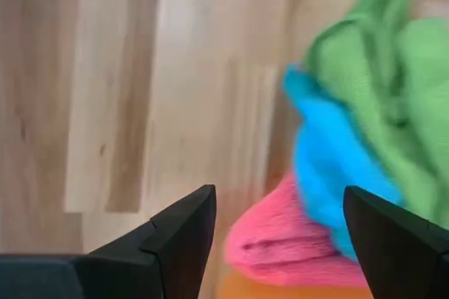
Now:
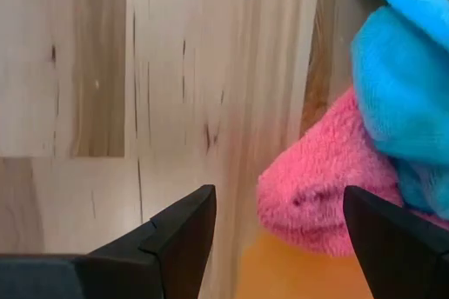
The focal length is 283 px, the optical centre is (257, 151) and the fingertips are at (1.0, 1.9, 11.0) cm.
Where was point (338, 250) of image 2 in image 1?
[279, 281]
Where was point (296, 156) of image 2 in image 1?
[254, 215]
